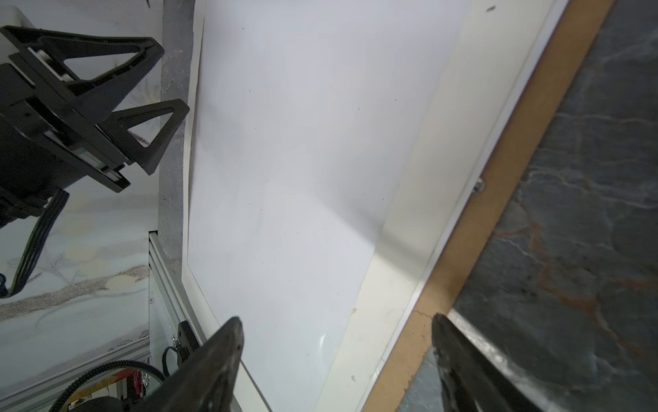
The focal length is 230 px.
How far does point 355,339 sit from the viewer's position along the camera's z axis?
141 millimetres

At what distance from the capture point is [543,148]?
3.21 inches

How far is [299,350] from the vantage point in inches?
6.94

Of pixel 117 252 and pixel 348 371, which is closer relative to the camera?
pixel 348 371

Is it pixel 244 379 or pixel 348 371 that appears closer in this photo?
pixel 348 371

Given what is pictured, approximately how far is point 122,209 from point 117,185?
30.0 cm

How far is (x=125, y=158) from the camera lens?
19.4cm

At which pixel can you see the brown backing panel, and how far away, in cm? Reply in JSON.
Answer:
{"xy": [498, 196], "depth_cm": 8.9}

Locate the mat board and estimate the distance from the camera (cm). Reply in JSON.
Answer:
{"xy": [409, 250], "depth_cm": 11.4}

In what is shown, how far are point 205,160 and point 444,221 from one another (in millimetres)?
260

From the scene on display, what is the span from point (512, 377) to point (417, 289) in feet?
0.147

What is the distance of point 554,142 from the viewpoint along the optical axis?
80 mm

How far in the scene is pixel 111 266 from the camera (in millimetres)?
459

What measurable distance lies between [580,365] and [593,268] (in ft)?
0.107

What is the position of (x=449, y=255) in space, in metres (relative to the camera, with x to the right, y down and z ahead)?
(0.050, 0.024, 0.103)

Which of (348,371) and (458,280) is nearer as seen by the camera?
(458,280)

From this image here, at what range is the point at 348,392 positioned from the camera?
149 mm

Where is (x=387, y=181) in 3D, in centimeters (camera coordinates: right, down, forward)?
(2.6, -0.8, 11.8)

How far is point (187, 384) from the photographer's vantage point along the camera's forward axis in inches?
2.62
